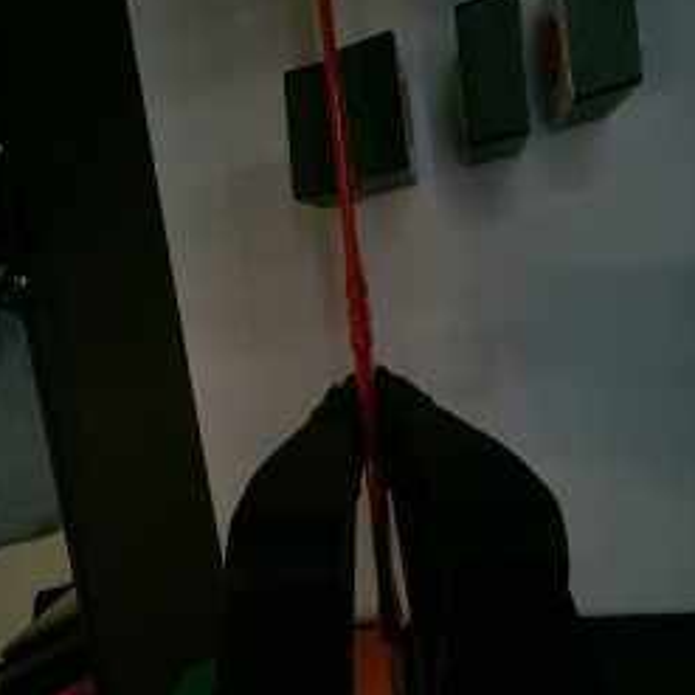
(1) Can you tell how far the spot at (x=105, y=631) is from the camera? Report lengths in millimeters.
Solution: 279
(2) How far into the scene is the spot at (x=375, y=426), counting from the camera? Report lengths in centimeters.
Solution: 11
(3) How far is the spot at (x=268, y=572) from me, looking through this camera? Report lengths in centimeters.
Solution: 7
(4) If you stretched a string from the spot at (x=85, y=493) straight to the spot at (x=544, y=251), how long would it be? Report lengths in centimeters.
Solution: 28
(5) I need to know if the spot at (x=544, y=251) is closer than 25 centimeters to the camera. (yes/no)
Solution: yes
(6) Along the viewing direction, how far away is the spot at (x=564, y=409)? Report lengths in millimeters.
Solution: 192
